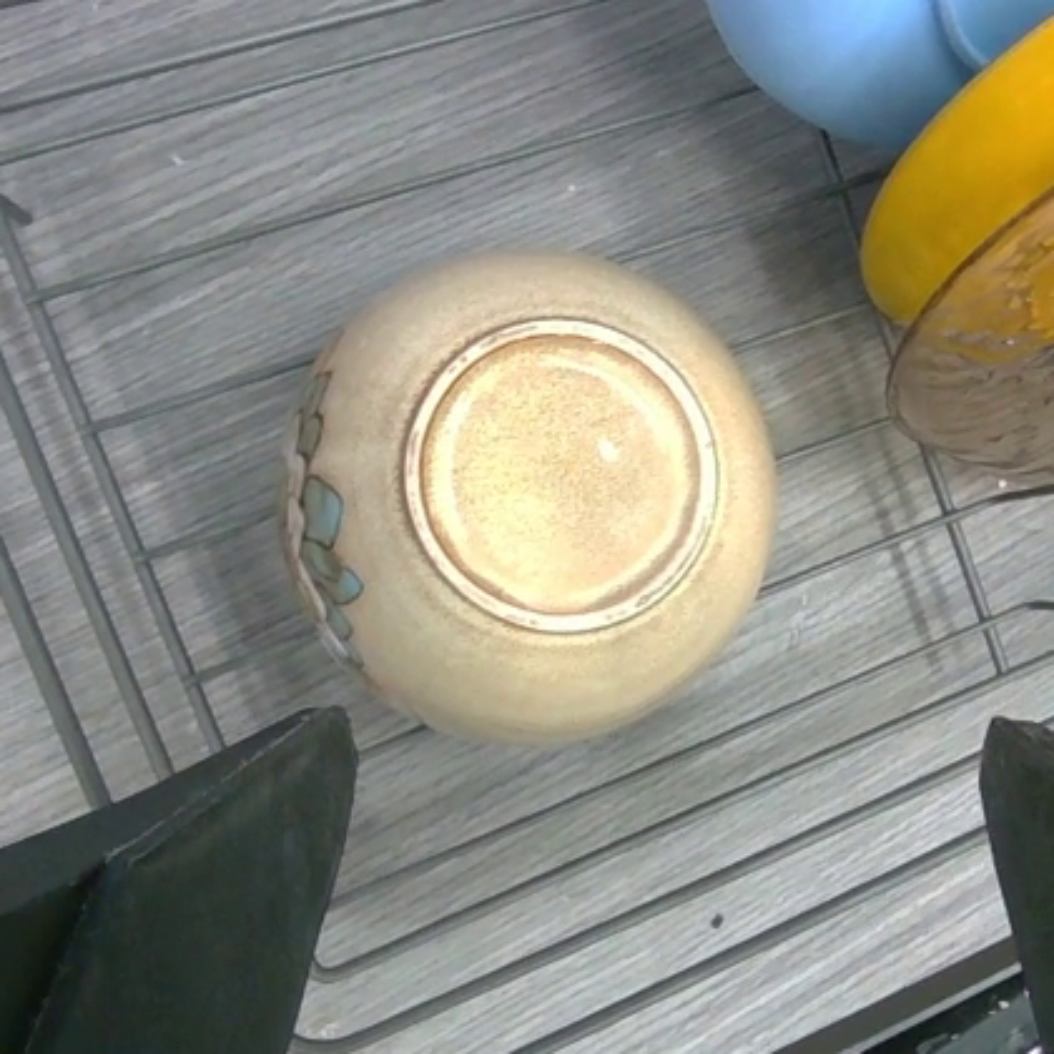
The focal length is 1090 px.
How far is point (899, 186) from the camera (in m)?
0.22
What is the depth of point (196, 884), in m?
0.10
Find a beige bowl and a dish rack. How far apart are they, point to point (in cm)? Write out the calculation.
Beige bowl: at (530, 495), depth ~ 20.1 cm
Dish rack: at (146, 314), depth ~ 26.2 cm
Difference across the image ~ 11.4 cm
Depth difference = 26.2 - 20.1 = 6.1 cm
Total distance = sqrt(difference across the image**2 + depth difference**2) = sqrt(11.4**2 + 6.1**2) = 12.9 cm
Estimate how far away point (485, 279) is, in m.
0.20
